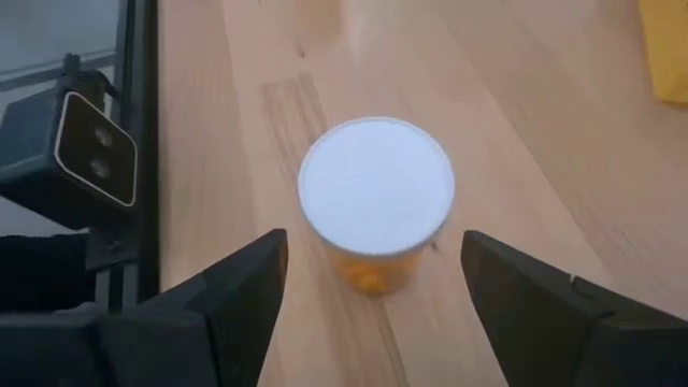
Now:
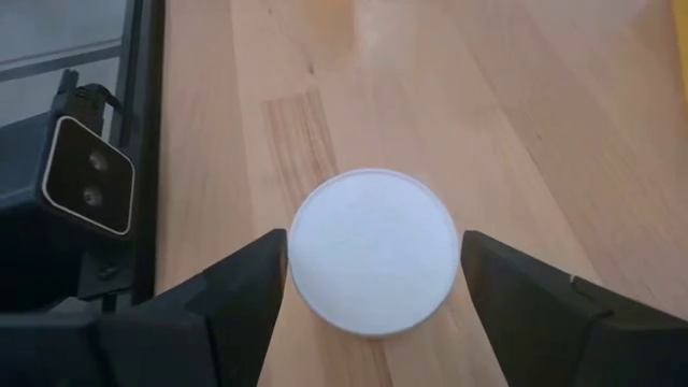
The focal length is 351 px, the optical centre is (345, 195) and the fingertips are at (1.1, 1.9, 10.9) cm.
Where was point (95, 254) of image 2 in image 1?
[101, 228]
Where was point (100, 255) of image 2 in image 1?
[106, 228]
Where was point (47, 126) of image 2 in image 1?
[56, 99]
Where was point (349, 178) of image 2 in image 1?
[346, 129]
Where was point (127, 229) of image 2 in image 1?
[132, 202]
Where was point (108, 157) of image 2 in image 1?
[112, 134]
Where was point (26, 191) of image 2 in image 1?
[37, 159]
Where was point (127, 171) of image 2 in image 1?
[130, 149]
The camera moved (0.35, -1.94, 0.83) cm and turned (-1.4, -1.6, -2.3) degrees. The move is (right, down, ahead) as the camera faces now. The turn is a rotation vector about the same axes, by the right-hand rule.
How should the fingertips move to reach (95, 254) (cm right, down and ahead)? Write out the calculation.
Same point in image 1: (101, 228)
Lens distortion: small
With the camera's turn undone = (101, 228) rotated by (1.4, 1.6, 2.3) degrees = (115, 209)
Shift in y = 209 - 254 = -45 px
Pixels from centre = 209 - 195 = 14 px
Depth = (focal length × move down - pixels from centre × move ahead) / shift = (351 × (-1.94) - 14 × 0.83) / (-45) = (-680.94 - 11.62) / (-45) = -692.56 / (-45) = 15.4 cm
Right of the camera = (x - centre x) × depth / focal length = (95 - 345) × 15.4 / 351 = -11.0 cm
Down from the camera = (y - centre y) × depth / focal length = (254 - 195) × 15.4 / 351 = 2.6 cm
From the fingertips = (right, down, depth) - fingertips = (-11.0, 2.6, 15.4) - (1.1, 1.9, 10.9) = (-12.1, 0.7, 4.5) cm
If I closed now, would that point be between the fingertips? no
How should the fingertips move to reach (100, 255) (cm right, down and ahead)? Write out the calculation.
Same point in image 1: (106, 228)
Lens distortion: small
With the camera's turn undone = (106, 228) rotated by (1.4, 1.6, 2.3) degrees = (120, 210)
Shift in y = 210 - 255 = -45 px
Pixels from centre = 210 - 195 = 15 px
Depth = (focal length × move down - pixels from centre × move ahead) / shift = (351 × (-1.94) - 15 × 0.83) / (-45) = (-680.94 - 12.45) / (-45) = -693.39 / (-45) = 15.4 cm
Right of the camera ≈ -10.9 cm
Down from the camera ≈ 2.7 cm
From the fingertips = (right, down, depth) - fingertips = (-10.9, 2.7, 15.4) - (1.1, 1.9, 10.9) = (-12.0, 0.8, 4.5) cm
If I closed now, would that point be between the fingertips? no
